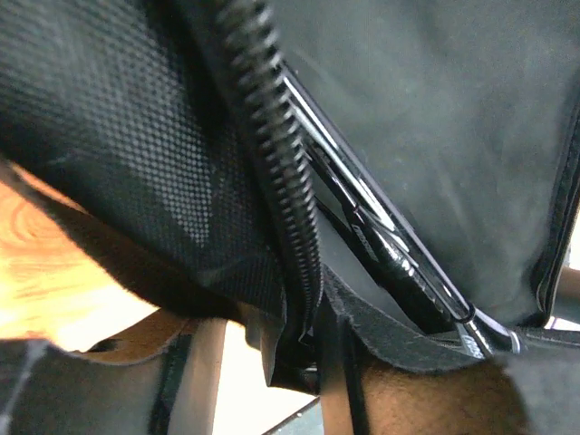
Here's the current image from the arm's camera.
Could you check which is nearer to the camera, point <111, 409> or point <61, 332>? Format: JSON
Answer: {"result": "point <111, 409>"}
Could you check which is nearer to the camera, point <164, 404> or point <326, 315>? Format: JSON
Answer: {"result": "point <164, 404>"}
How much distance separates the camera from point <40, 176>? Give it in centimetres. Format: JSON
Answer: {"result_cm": 6}
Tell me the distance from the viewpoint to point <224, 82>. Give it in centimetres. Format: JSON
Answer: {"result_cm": 6}
